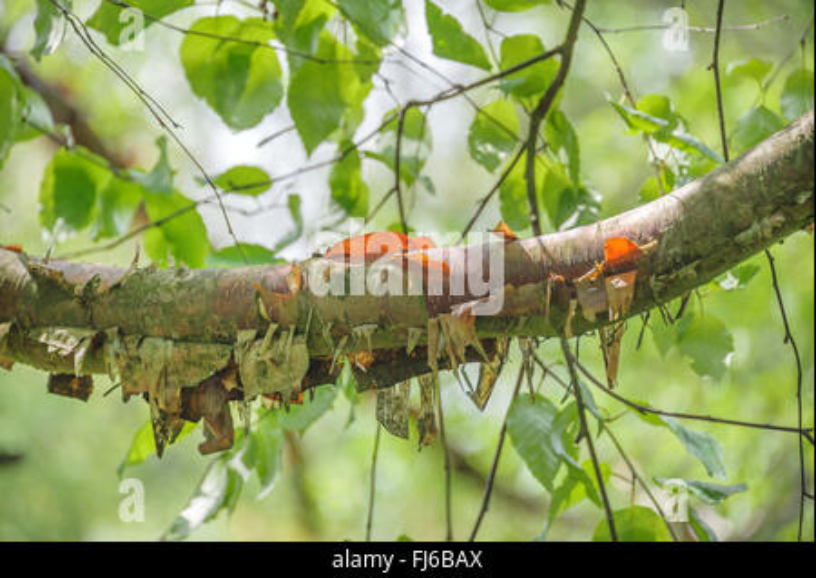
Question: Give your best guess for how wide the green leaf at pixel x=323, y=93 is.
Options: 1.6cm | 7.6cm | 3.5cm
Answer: 3.5cm

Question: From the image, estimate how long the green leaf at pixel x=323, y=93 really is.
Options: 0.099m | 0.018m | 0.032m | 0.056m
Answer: 0.056m

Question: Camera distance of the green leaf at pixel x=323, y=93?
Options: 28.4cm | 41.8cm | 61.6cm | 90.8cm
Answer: 61.6cm

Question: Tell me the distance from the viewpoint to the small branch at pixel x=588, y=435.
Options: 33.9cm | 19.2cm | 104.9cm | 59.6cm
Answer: 59.6cm

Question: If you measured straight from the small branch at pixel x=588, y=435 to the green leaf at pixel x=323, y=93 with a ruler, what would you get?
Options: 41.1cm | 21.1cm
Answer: 21.1cm

